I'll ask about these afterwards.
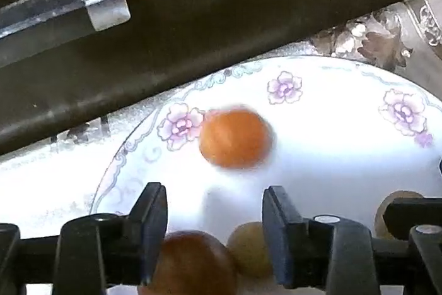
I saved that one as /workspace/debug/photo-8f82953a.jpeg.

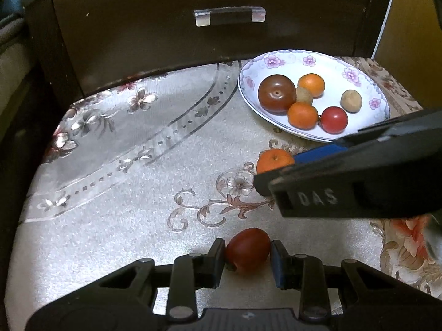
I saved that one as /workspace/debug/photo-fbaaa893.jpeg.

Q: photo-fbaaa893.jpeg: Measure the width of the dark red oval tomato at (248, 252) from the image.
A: Roughly 0.028m.
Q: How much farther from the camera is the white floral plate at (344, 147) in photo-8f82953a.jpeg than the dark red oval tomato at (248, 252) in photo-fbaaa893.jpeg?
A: 0.089m.
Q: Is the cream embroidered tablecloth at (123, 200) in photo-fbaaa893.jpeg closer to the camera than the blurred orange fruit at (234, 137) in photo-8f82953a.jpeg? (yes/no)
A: Yes.
